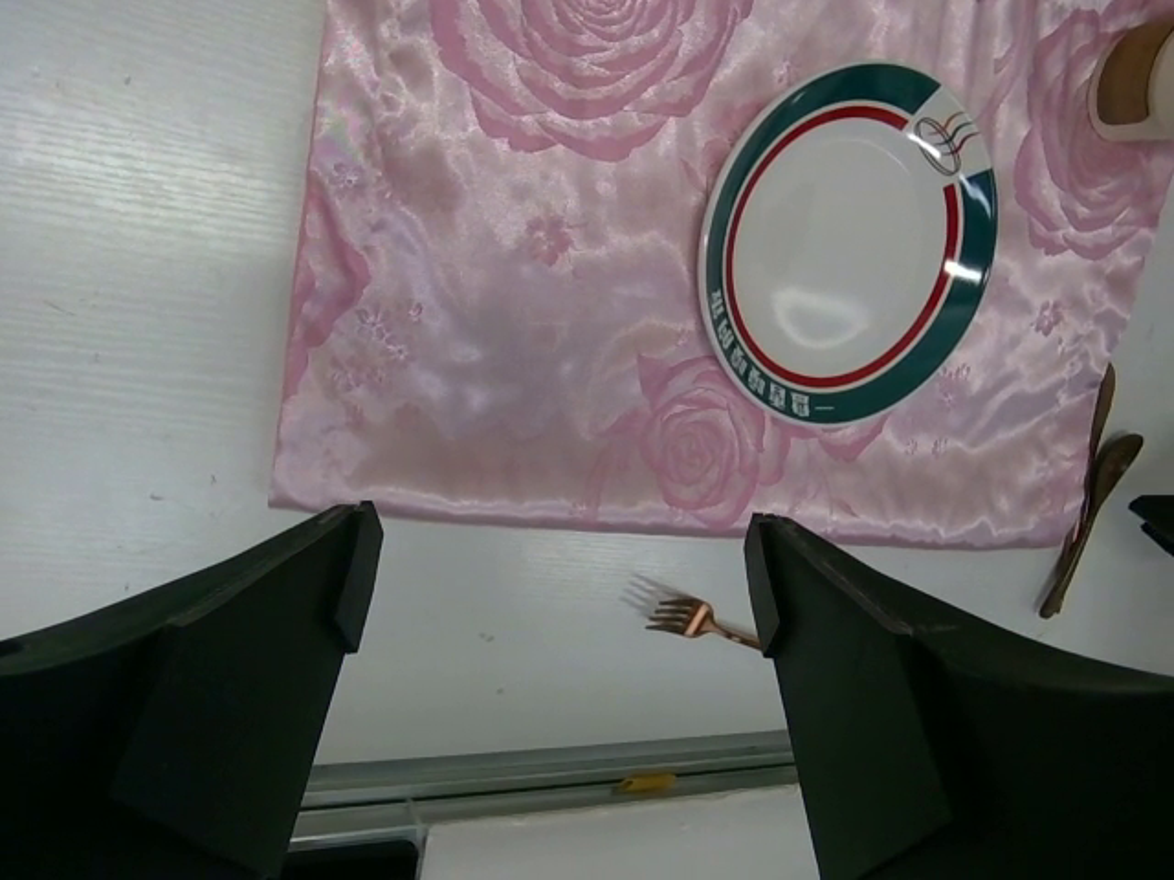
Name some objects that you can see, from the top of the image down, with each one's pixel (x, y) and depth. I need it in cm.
- white plate: [848, 237]; 41.3 cm
- pink floral cloth: [494, 319]; 36.3 cm
- copper spoon: [1119, 453]; 55.2 cm
- black plastic object: [1156, 512]; 51.1 cm
- copper fork: [686, 616]; 46.7 cm

